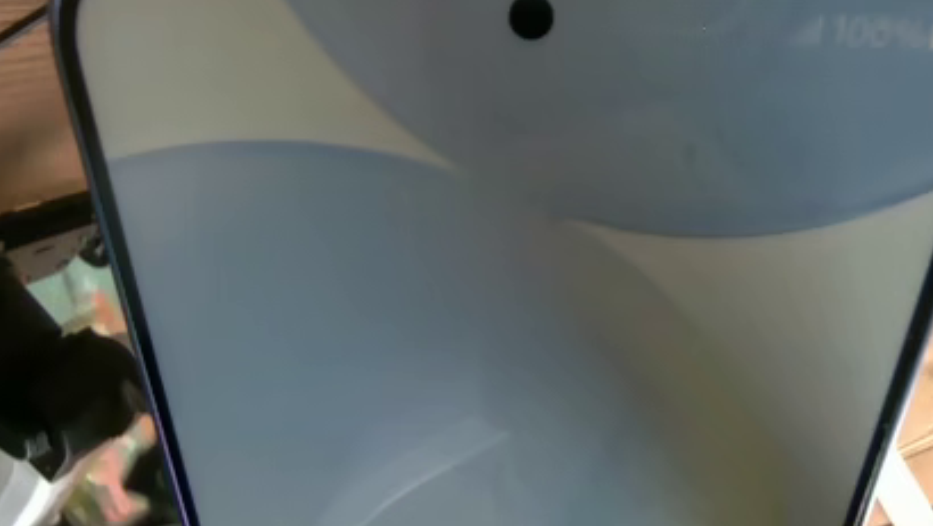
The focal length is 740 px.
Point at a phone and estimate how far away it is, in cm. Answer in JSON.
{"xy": [535, 185], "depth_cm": 6.1}
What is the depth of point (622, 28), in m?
0.06
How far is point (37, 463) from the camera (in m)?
0.45
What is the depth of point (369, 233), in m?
0.06
